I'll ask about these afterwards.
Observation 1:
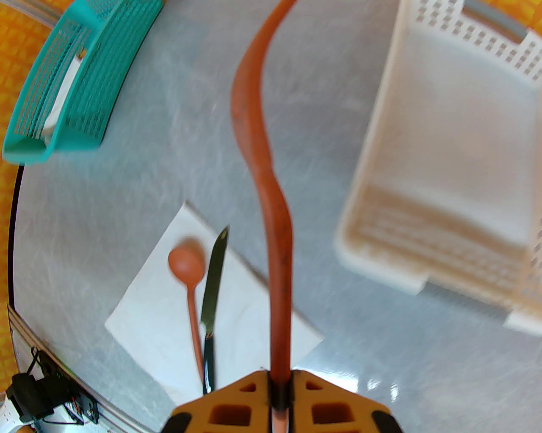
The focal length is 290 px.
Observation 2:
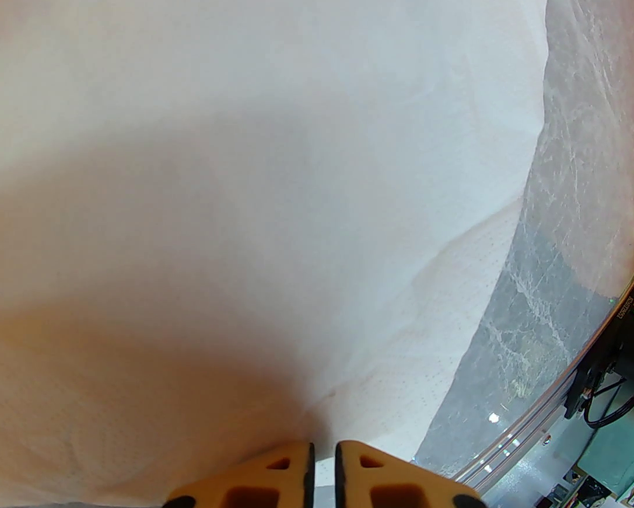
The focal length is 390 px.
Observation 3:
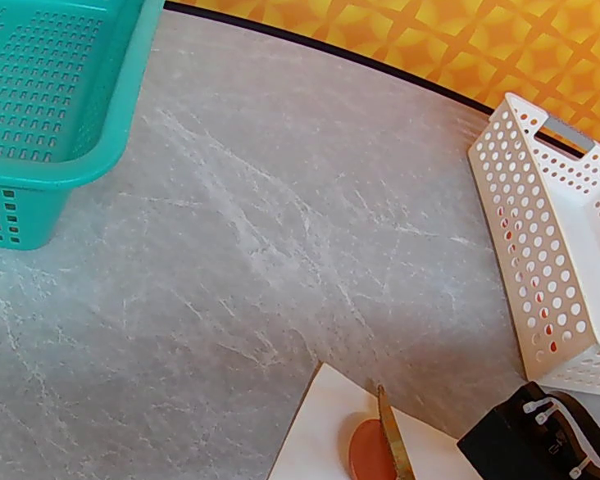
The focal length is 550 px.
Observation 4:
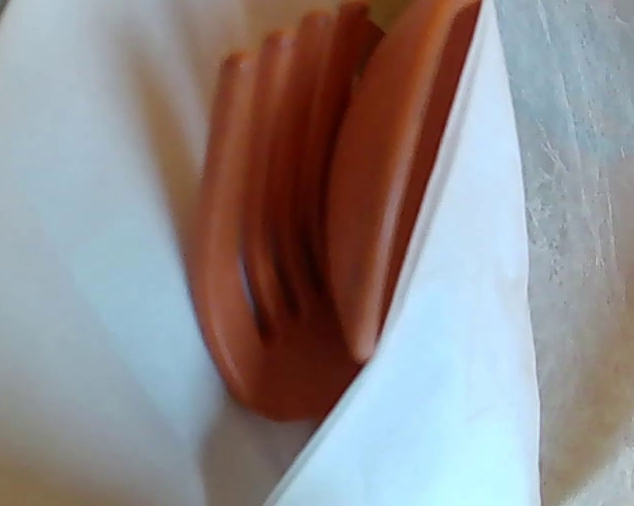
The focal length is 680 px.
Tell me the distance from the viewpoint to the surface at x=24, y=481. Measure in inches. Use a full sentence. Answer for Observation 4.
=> The camera is separated from the surface at x=24, y=481 by 2.3 in.
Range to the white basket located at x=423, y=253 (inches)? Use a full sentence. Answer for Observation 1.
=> Relative to the camera, the white basket located at x=423, y=253 sits at a depth of 9.1 in.
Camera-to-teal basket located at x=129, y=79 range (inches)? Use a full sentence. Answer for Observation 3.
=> The z-distance from the camera to the teal basket located at x=129, y=79 is 10.4 in.
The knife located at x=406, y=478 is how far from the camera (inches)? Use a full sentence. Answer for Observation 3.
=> The picture puts the knife located at x=406, y=478 at a depth of 11.8 in.
